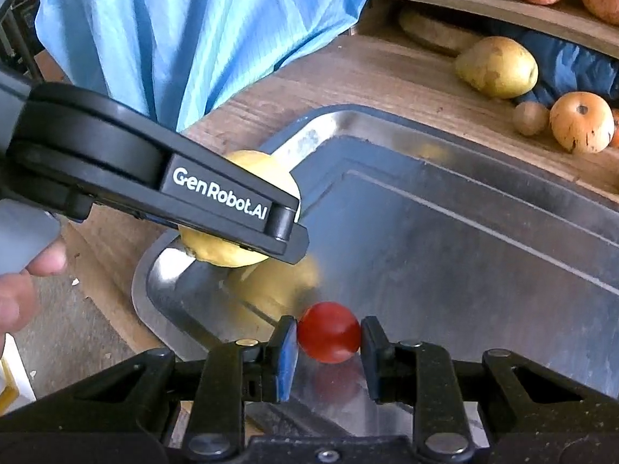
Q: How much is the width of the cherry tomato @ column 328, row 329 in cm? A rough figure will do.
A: 2
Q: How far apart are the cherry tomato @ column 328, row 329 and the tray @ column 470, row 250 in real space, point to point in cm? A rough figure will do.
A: 11
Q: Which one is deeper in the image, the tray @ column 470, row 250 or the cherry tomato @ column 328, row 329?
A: tray
